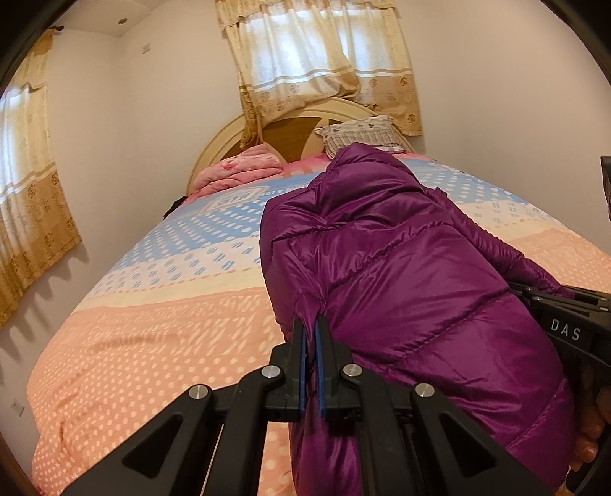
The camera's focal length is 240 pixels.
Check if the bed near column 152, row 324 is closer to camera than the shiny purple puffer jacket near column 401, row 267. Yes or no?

No.

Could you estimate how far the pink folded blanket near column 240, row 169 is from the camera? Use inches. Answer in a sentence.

The depth of the pink folded blanket near column 240, row 169 is 50 inches.

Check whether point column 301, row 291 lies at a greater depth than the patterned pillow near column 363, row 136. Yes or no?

No.

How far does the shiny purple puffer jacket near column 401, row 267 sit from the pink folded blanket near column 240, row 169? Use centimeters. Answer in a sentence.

The segment joining the pink folded blanket near column 240, row 169 and the shiny purple puffer jacket near column 401, row 267 has a length of 134 centimeters.

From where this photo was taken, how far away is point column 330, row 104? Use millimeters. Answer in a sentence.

From the viewpoint of this photo, point column 330, row 104 is 1433 millimeters away.

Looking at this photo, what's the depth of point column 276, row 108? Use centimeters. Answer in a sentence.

Point column 276, row 108 appears at a camera distance of 142 centimeters.

